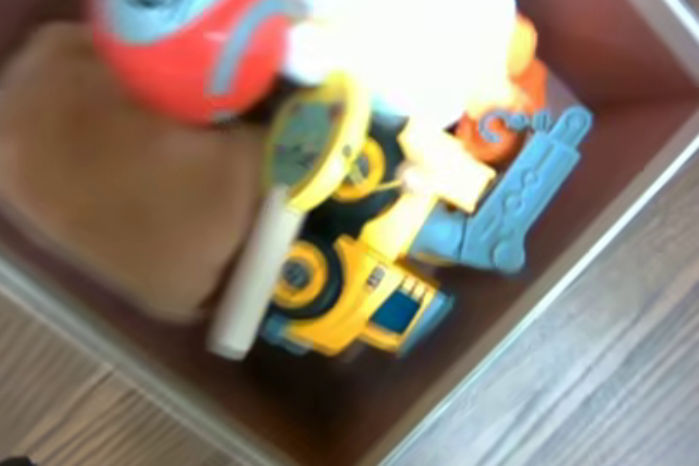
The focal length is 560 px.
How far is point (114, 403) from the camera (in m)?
0.281
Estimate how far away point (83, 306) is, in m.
0.182
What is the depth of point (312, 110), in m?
0.184
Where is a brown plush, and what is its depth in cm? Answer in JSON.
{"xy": [128, 186], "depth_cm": 17.6}
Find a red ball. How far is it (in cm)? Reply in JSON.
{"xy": [188, 30], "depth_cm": 15.2}
